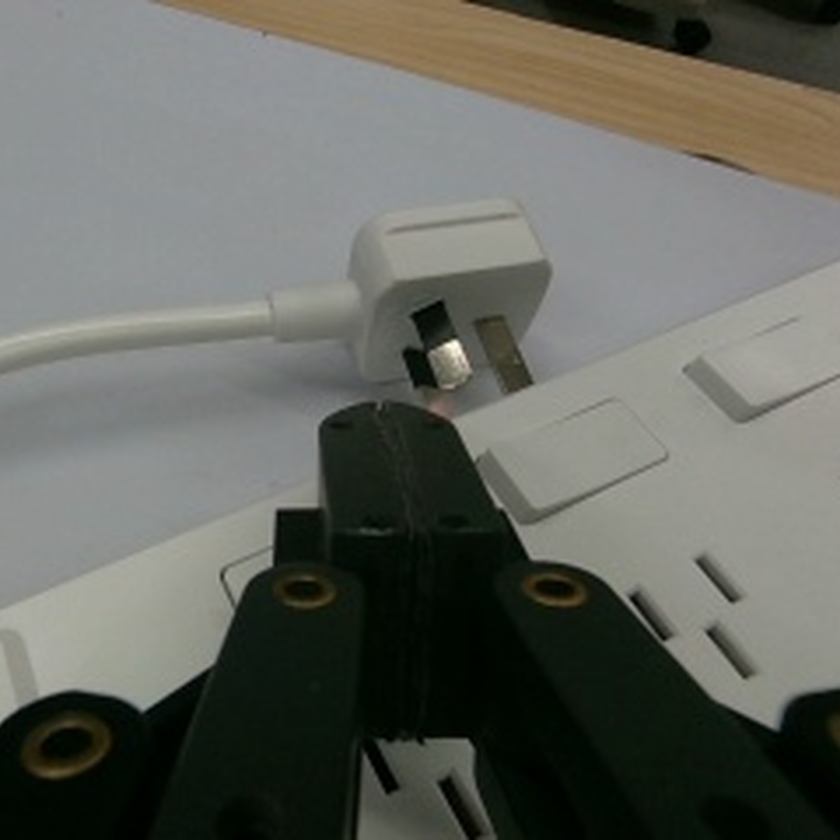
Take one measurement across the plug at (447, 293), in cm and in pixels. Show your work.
Actual size ~ 4.8 cm
Edge pixels: (299, 287), (544, 297)
Size in the image = sqrt((544 - 299)**2 + (297 - 287)**2) = 245 px
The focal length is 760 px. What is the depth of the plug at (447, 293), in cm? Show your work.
Distance = focal length * actual size / size in the image = 760 * 4.8 / 245 = 14.9 cm
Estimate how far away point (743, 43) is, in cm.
143.3
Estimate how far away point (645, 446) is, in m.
0.124
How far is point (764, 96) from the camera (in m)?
0.275
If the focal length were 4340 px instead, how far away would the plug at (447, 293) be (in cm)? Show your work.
Distance = focal length * actual size / size in the image = 4340 * 4.8 / 245 = 85.0 cm
